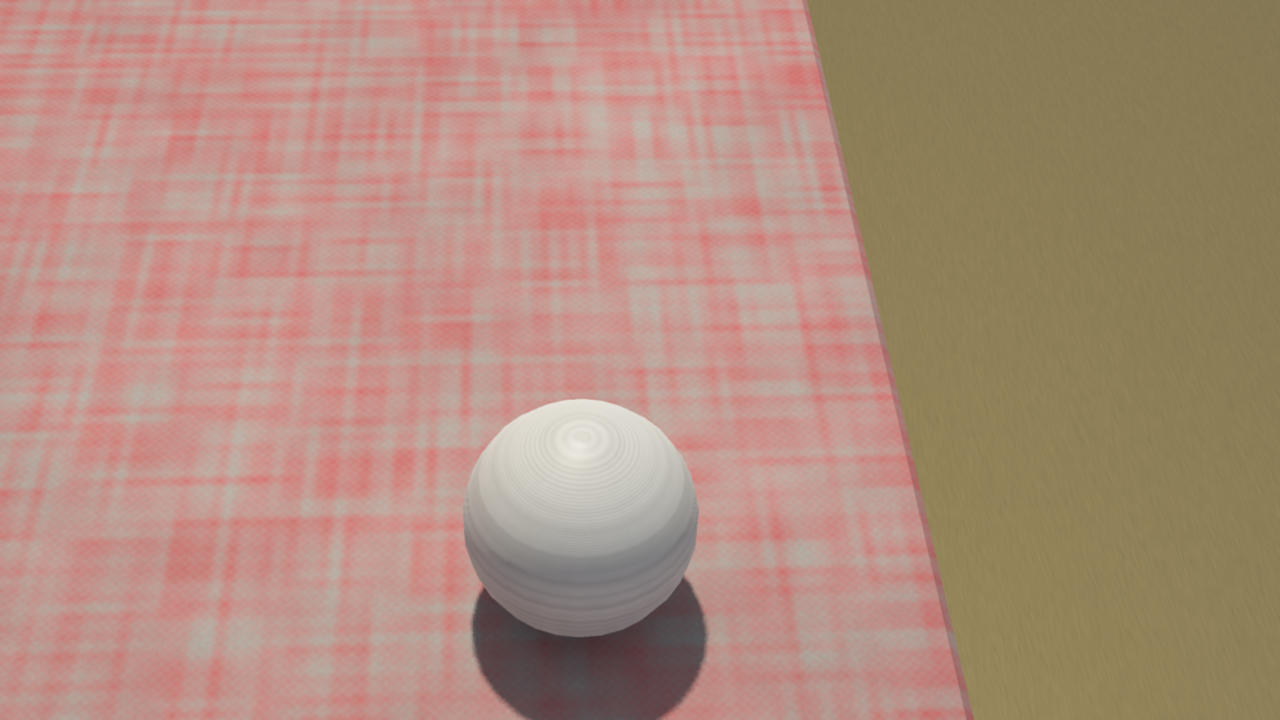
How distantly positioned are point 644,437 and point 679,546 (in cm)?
2.0

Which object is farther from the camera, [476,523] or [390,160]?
[390,160]

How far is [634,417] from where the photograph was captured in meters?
0.303

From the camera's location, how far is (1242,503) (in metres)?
1.176

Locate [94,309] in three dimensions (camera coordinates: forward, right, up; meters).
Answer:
(0.373, -0.120, 0.011)

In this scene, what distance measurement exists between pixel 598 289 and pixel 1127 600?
81.8 centimetres

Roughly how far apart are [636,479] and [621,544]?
0.038ft

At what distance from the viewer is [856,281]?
1.276 ft

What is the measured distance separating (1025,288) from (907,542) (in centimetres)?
102.8

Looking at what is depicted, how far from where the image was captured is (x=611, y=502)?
28.8 centimetres

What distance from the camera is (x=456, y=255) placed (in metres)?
0.390

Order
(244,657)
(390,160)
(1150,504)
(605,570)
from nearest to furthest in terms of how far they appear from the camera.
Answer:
(605,570)
(244,657)
(390,160)
(1150,504)

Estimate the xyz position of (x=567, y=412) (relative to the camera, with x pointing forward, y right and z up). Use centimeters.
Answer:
(29.9, -1.3, -0.9)

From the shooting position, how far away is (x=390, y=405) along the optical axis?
14.01 inches

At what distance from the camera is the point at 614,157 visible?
1.373 ft

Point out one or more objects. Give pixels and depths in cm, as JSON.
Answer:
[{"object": "ball", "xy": [580, 518], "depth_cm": 28.7}]

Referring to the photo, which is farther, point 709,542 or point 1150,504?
point 1150,504

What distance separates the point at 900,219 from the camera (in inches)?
54.43
